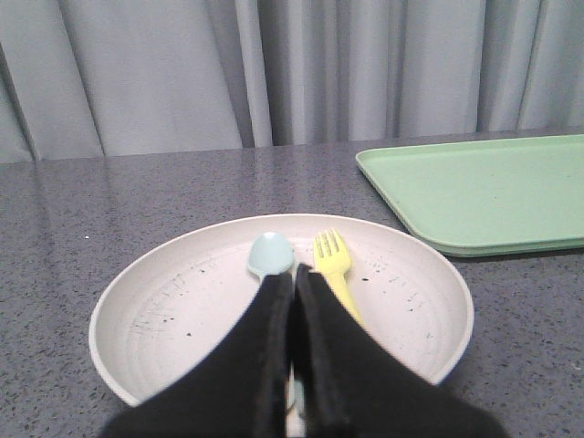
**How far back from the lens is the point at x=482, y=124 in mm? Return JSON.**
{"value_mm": 681}

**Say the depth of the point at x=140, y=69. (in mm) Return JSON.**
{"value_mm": 586}

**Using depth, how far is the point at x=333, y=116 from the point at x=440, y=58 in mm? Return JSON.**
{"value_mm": 165}

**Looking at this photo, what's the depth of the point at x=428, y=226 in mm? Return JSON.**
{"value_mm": 370}

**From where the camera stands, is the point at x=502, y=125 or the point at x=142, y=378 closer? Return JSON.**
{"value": "point at x=142, y=378"}

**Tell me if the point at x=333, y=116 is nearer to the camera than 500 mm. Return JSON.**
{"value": false}

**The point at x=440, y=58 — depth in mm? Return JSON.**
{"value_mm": 625}

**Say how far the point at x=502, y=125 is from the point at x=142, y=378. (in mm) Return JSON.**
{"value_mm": 626}

